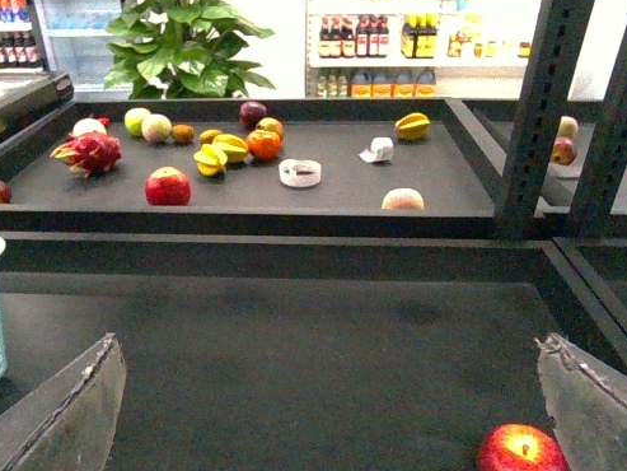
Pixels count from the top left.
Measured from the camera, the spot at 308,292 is 80.4 centimeters away.
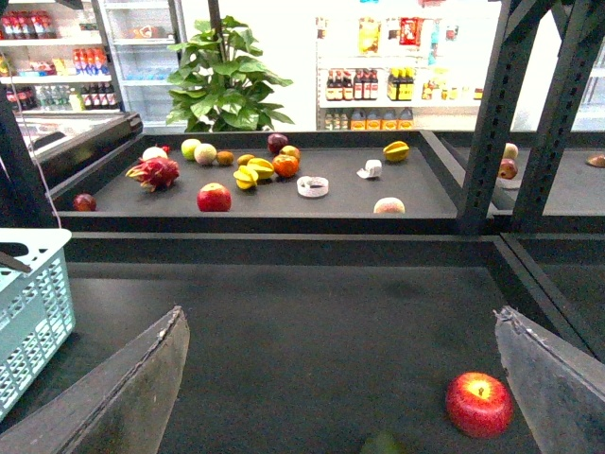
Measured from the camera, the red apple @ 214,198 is 100.2 centimeters away.
